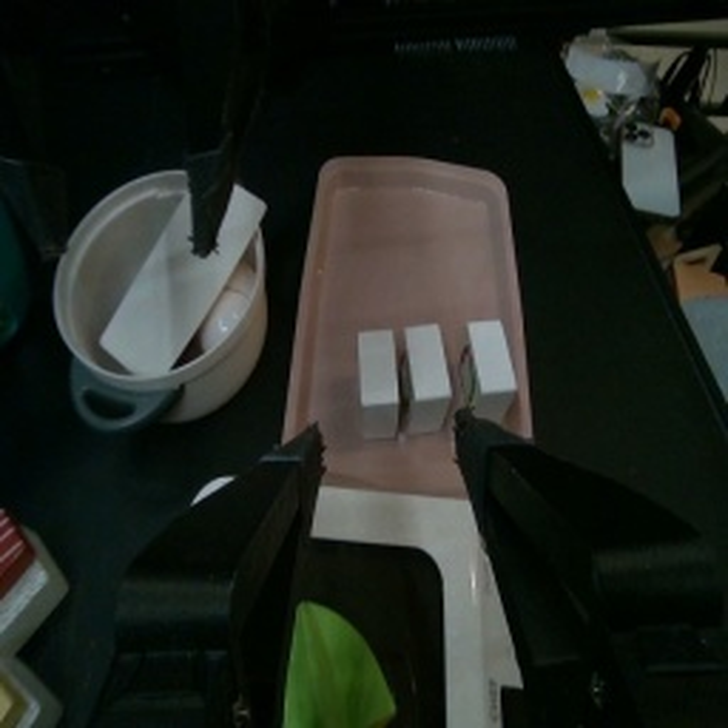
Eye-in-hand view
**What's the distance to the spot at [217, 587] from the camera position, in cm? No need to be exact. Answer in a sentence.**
The camera sees the spot at [217, 587] at a depth of 7 cm.

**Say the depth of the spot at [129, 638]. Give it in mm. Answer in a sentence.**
The estimated depth of the spot at [129, 638] from the camera is 70 mm.

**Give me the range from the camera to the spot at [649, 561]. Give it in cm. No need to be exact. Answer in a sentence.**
The range from the camera to the spot at [649, 561] is 7 cm.

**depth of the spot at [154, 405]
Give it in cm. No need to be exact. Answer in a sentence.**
In this image, the depth of the spot at [154, 405] is roughly 24 cm.

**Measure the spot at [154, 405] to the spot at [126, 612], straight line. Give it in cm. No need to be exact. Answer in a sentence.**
The distance separating the spot at [154, 405] and the spot at [126, 612] is roughly 19 cm.

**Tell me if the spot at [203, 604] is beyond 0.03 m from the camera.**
yep

